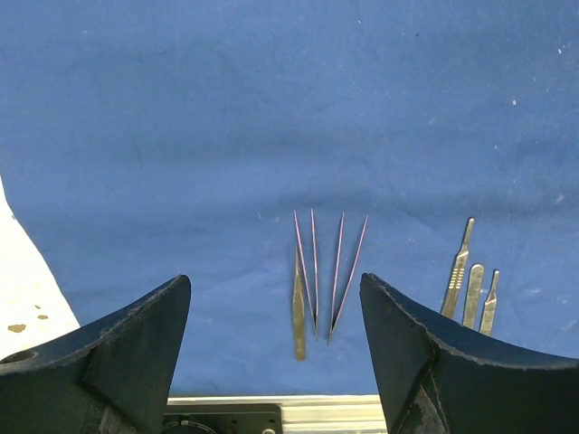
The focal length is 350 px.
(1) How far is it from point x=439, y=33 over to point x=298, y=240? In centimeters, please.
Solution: It's about 16.2 centimeters.
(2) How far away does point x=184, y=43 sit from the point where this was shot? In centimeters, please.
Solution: Somewhere near 20.8 centimeters.
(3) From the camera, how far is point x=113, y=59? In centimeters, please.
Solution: Roughly 21.3 centimeters from the viewpoint.
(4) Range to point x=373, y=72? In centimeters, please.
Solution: Maybe 21.4 centimeters.
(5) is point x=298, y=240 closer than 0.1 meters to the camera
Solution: nope
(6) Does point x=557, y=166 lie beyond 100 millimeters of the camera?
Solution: yep
